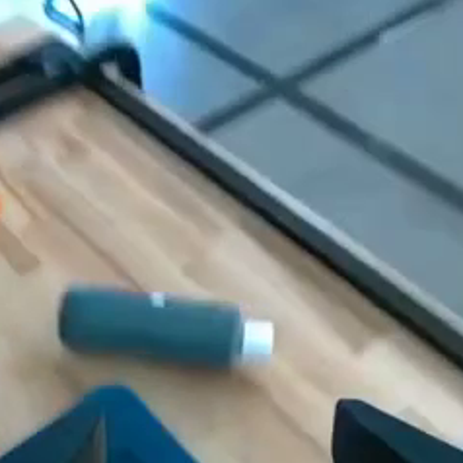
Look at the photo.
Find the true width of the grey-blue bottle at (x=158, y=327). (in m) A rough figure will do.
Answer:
About 0.05 m.
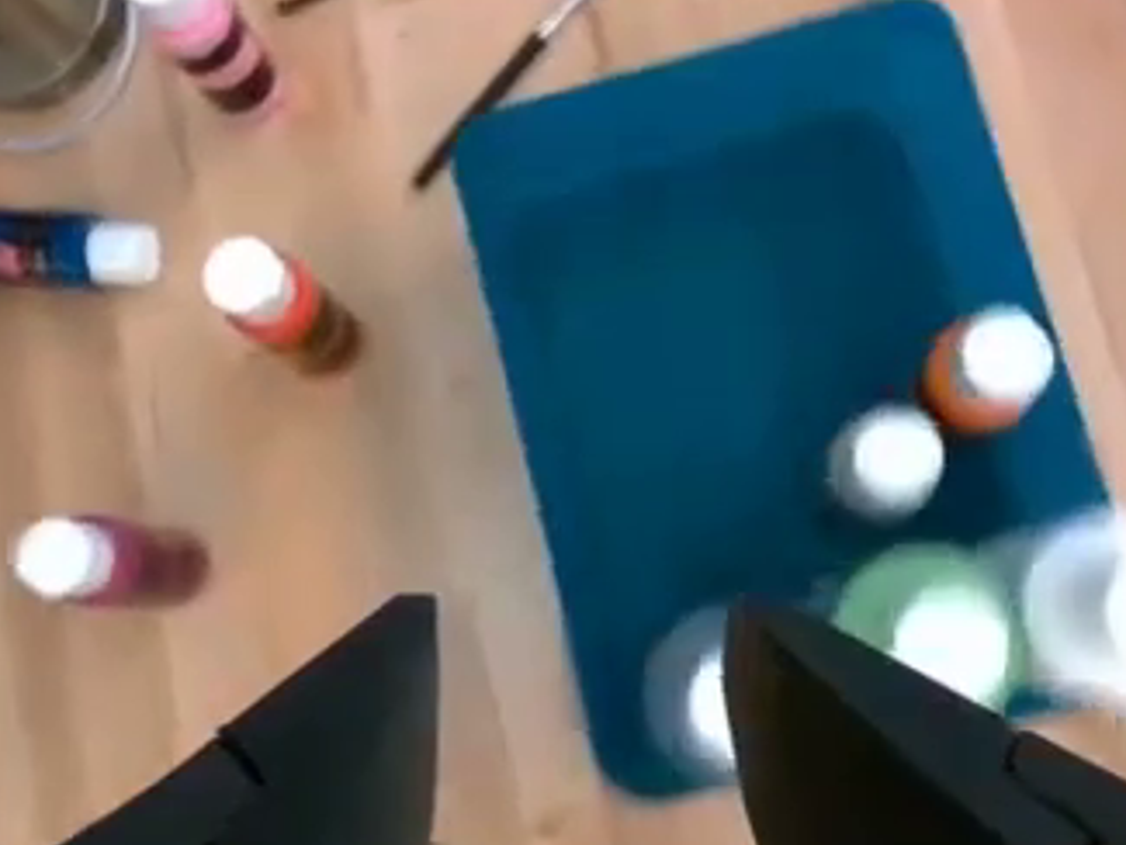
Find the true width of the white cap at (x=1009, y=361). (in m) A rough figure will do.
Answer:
About 0.03 m.
